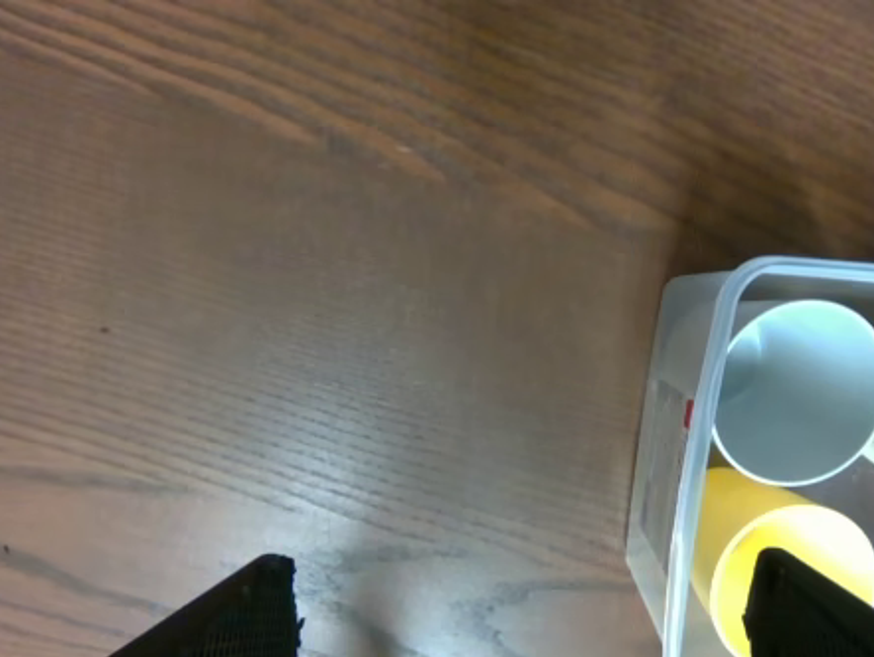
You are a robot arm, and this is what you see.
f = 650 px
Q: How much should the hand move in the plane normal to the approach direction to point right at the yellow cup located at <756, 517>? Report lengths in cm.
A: 10.3 to the right / 10.5 down
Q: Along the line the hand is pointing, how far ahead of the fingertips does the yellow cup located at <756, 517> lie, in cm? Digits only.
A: 14.0
